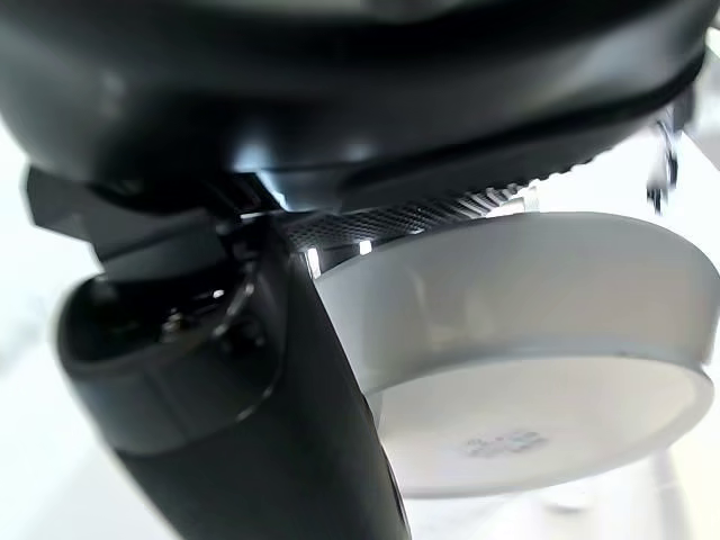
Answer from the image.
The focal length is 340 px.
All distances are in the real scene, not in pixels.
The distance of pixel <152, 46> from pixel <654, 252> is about 13.2 centimetres.
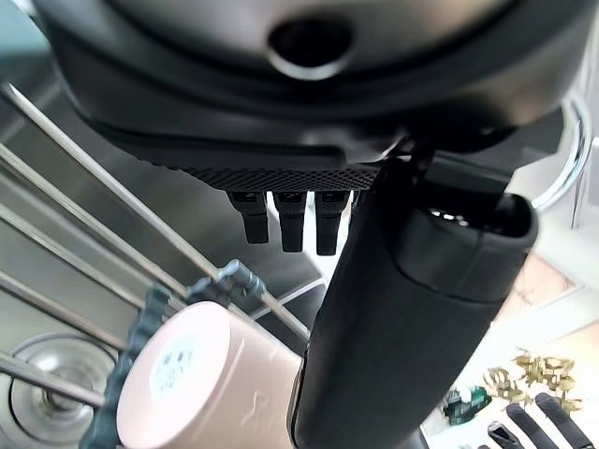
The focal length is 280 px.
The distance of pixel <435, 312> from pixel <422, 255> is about 1.6 centimetres.
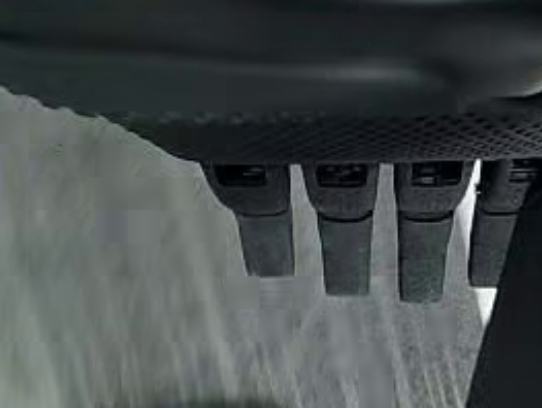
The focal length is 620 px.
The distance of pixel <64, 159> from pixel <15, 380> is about 20.0 centimetres.
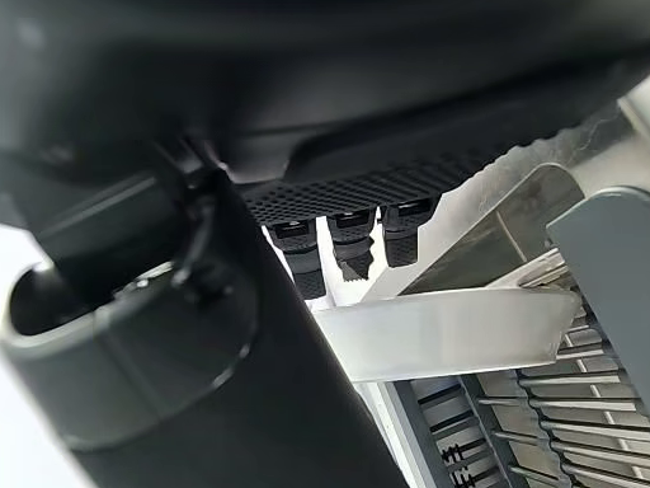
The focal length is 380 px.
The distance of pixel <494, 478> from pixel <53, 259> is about 44.4 centimetres.
